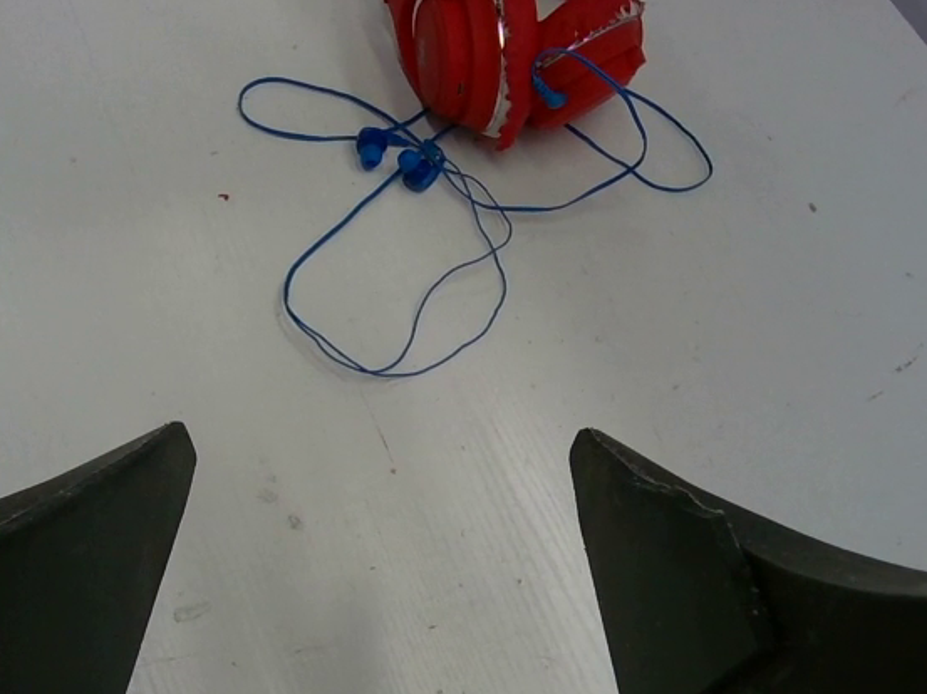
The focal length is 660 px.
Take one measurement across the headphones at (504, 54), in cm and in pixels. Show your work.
True size ≈ 13.0 cm
Edge pixels: (399, 54), (642, 54)
Size in the image = 642 − 399 = 243 px
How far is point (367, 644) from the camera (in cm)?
26.1
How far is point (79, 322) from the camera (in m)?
0.284
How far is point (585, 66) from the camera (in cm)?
32.1
